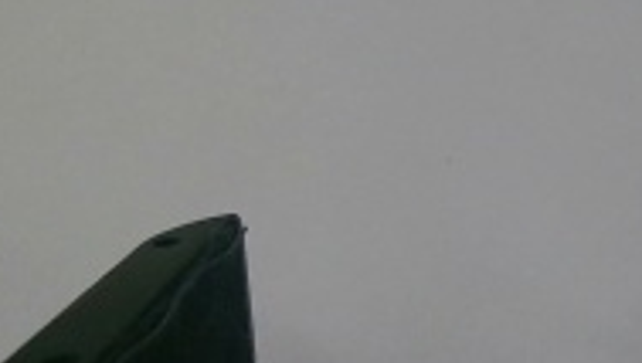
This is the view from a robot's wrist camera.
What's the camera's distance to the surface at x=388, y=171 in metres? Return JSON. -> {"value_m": 0.194}
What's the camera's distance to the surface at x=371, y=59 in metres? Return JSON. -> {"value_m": 0.234}
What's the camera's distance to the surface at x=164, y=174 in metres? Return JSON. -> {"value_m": 0.203}
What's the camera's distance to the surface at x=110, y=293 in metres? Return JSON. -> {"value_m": 0.079}
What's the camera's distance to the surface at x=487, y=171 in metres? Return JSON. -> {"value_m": 0.189}
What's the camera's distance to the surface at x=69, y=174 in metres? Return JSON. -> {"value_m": 0.208}
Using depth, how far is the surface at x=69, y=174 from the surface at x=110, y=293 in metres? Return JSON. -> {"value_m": 0.136}
